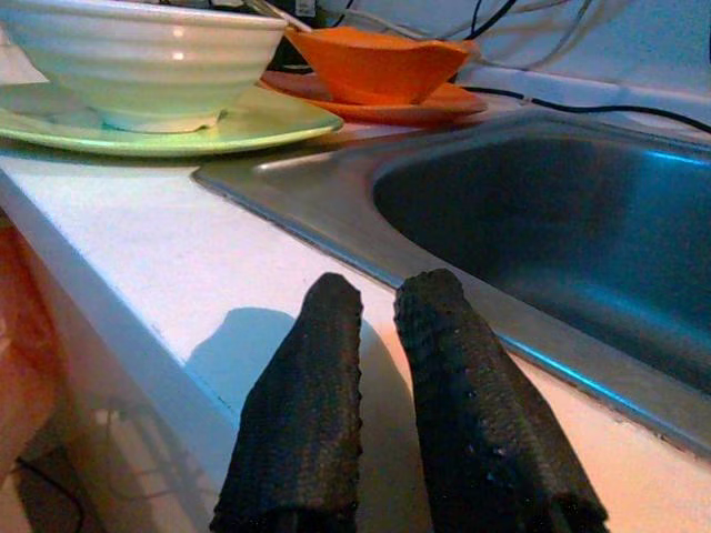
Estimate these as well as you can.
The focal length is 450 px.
[INFO] the surface at (446,370) depth value: 0.07 m
[INFO] farther item, the surface at (271,272) vs the surface at (440,140): the surface at (440,140)
[INFO] distance the surface at (271,272) to the surface at (526,285): 0.33 m
[INFO] the surface at (568,408)-the surface at (226,46) closer to camera: the surface at (568,408)
[INFO] range the surface at (226,46) to the surface at (440,140): 0.16 m
[INFO] estimated depth of the surface at (526,285): 0.42 m
[INFO] distance camera to the surface at (119,99): 0.22 m
[INFO] straight-line distance the surface at (568,408) to the surface at (119,99): 0.23 m
